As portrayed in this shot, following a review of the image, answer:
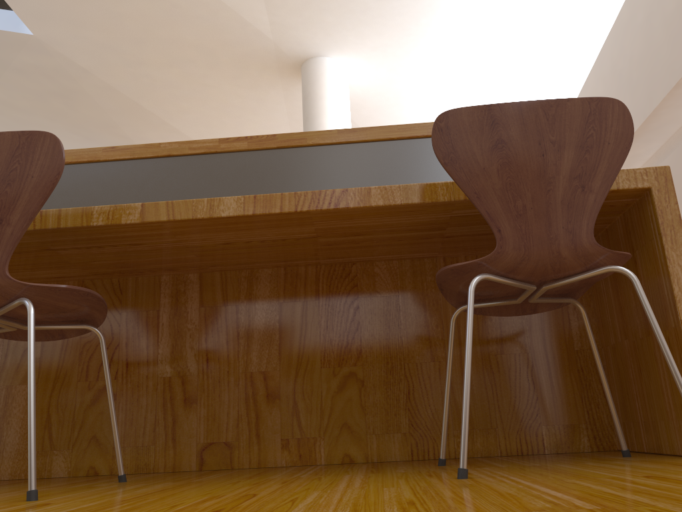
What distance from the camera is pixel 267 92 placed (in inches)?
232

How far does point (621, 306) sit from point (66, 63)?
18.7ft

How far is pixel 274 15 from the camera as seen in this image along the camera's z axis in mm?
4720

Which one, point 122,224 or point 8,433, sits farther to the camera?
point 8,433

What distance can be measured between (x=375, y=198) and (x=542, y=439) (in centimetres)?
81

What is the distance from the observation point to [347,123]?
16.9 feet

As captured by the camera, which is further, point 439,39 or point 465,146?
point 439,39

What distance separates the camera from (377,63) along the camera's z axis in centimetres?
527

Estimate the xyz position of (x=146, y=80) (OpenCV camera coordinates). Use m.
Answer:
(-1.92, -1.73, 5.84)

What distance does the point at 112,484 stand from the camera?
1264 mm

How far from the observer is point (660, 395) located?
130 cm

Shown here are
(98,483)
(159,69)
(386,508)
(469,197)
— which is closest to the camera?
(386,508)

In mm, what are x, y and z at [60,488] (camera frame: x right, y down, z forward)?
(-580, 481, 1224)

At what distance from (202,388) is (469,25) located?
3.98 meters

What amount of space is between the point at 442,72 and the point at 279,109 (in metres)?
1.79

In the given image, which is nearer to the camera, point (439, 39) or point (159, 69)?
point (439, 39)

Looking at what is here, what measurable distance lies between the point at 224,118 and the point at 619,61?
4368 mm

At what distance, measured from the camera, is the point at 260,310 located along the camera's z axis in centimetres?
172

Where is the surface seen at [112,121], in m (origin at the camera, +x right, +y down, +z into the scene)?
(-2.64, -1.56, 6.84)

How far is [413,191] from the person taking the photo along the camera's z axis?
131 cm

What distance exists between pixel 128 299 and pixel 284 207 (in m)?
0.71

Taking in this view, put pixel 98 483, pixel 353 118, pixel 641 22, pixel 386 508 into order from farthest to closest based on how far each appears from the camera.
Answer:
pixel 353 118
pixel 641 22
pixel 98 483
pixel 386 508

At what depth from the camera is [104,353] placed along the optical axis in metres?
1.37
